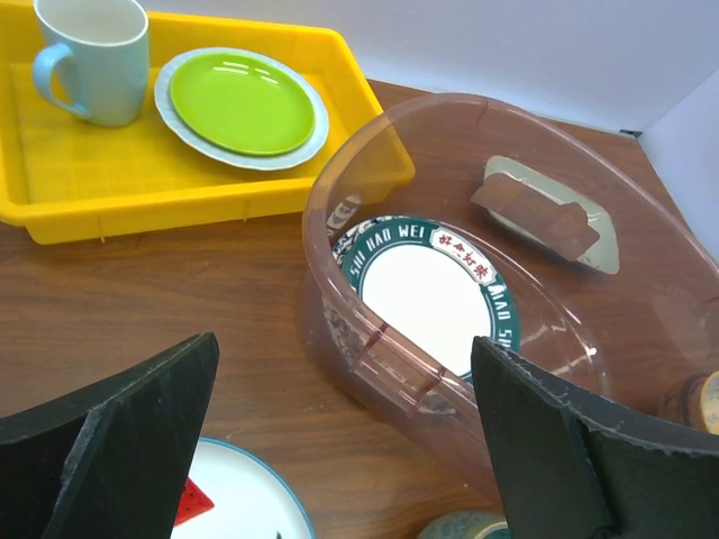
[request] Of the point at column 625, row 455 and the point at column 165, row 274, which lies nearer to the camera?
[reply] I'd say the point at column 625, row 455.
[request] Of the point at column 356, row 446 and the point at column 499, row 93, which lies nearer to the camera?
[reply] I'd say the point at column 356, row 446.
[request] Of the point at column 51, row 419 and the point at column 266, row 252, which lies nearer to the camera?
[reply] I'd say the point at column 51, row 419.
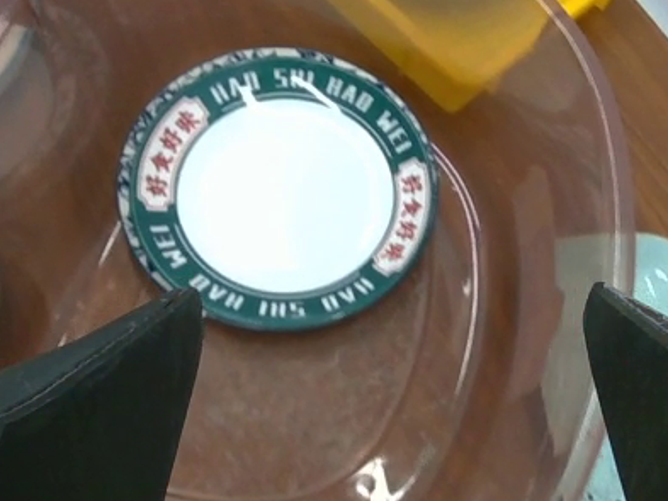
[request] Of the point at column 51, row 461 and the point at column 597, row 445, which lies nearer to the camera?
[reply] I'd say the point at column 51, row 461.
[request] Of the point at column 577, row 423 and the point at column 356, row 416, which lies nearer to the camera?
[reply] I'd say the point at column 577, row 423.
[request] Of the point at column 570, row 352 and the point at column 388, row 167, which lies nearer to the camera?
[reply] I'd say the point at column 570, row 352.
